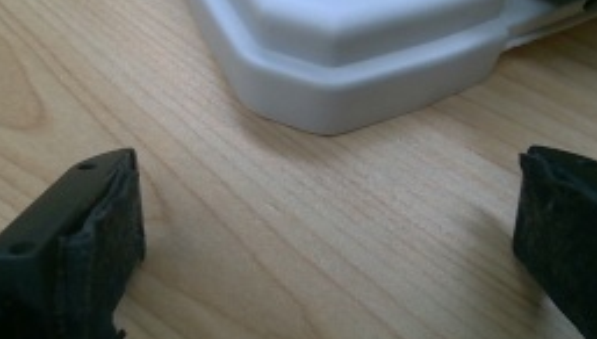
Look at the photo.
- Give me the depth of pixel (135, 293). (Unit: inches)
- roughly 4.0 inches
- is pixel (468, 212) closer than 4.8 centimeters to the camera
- nope
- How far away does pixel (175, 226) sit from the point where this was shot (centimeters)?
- roughly 10.8 centimeters
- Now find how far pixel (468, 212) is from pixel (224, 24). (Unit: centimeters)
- roughly 6.7 centimeters
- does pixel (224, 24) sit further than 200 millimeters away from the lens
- nope
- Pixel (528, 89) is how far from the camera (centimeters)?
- roughly 12.7 centimeters
